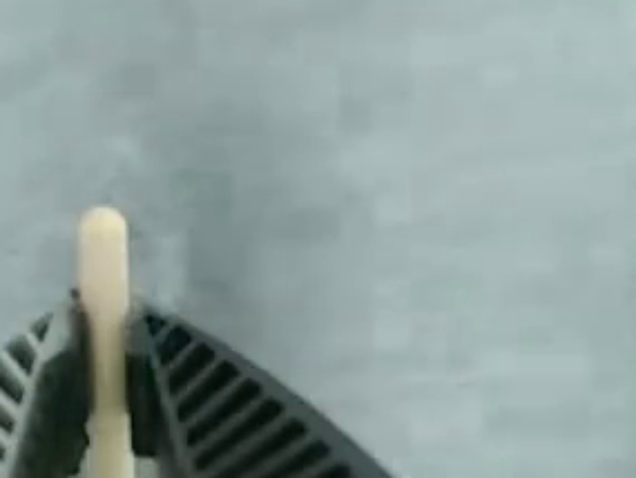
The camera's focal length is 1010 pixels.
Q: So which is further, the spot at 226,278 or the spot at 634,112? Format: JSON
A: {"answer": "spot at 634,112"}
